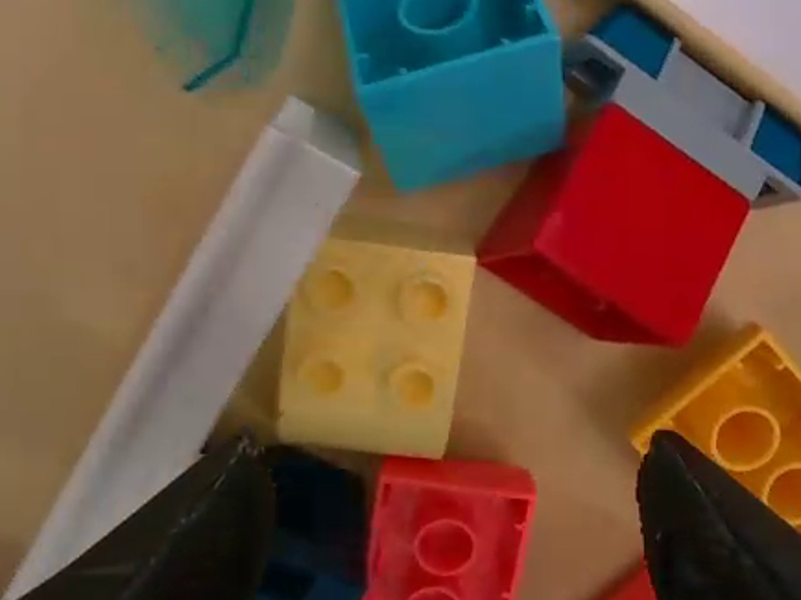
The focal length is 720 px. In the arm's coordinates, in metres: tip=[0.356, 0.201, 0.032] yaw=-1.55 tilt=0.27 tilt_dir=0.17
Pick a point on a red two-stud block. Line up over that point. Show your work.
Red two-stud block: at (443, 554)
Where the gripper would land: (461, 360)
Offset right in the image ≈ -0.004 m
Offset up in the image ≈ -0.046 m
Image right, in the arm's axes = (cos(yaw), sin(yaw)) = (cos(-1.55), sin(-1.55)) = (0.021, -1.000)
Image up, in the arm's axes = (-sin(yaw), cos(yaw)) = (1.000, 0.021)
Move = offset right × image right + offset up × image up = -0.004 × (0.021, -1.000) + (-0.046) × (1.000, 0.021) = (-0.046, 0.003) m
New position = tip + move = (0.356, 0.201) + (-0.046, 0.003) = (0.310, 0.204) m
Distance to move = √((-0.046)² + 0.003²) = 0.046 m
Lined up already (within 0.02 m)? 0.046 ≥ 0.02, so no
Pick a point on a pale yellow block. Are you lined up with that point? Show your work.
Pale yellow block: at (375, 348)
Where the gripper would land: (461, 360)
Offset right in the image ≈ -0.015 m
Offset up in the image ≈ 0.002 m
Image right, in the arm's axes = (cos(yaw), sin(yaw)) = (cos(-1.55), sin(-1.55)) = (0.021, -1.000)
Image up, in the arm's axes = (-sin(yaw), cos(yaw)) = (1.000, 0.021)
Move = offset right × image right + offset up × image up = -0.015 × (0.021, -1.000) + 0.002 × (1.000, 0.021) = (0.002, 0.015) m
New position = tip + move = (0.356, 0.201) + (0.002, 0.015) = (0.358, 0.216) m
Distance to move = √(0.002² + 0.015²) = 0.015 m
Lined up (within 0.02 m)? 0.015 < 0.02, so yes
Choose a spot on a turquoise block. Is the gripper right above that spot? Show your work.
Turquoise block: at (462, 113)
Where the gripper would land: (461, 360)
Offset right in the image ≈ 0.001 m
Offset up in the image ≈ 0.045 m
Image right, in the arm's axes = (cos(yaw), sin(yaw)) = (cos(-1.55), sin(-1.55)) = (0.021, -1.000)
Image up, in the arm's axes = (-sin(yaw), cos(yaw)) = (1.000, 0.021)
Move = offset right × image right + offset up × image up = 0.001 × (0.021, -1.000) + 0.045 × (1.000, 0.021) = (0.045, 0.000) m
New position = tip + move = (0.356, 0.201) + (0.045, 0.000) = (0.401, 0.201) m
Distance to move = √(0.045² + 0.000²) = 0.045 m
Lined up (within 0.02 m)? 0.045 ≥ 0.02, so no
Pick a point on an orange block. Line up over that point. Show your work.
Orange block: at (790, 460)
Where the gripper would land: (461, 360)
Offset right in the image ≈ 0.064 m
Offset up in the image ≈ -0.022 m
Image right, in the arm's axes = (cos(yaw), sin(yaw)) = (cos(-1.55), sin(-1.55)) = (0.021, -1.000)
Image up, in the arm's axes = (-sin(yaw), cos(yaw)) = (1.000, 0.021)
Move = offset right × image right + offset up × image up = 0.064 × (0.021, -1.000) + (-0.022) × (1.000, 0.021) = (-0.021, -0.064) m
New position = tip + move = (0.356, 0.201) + (-0.021, -0.064) = (0.335, 0.137) m
Distance to move = √((-0.021)² + (-0.064)²) = 0.067 m
Lined up already (within 0.02 m)? 0.067 ≥ 0.02, so no
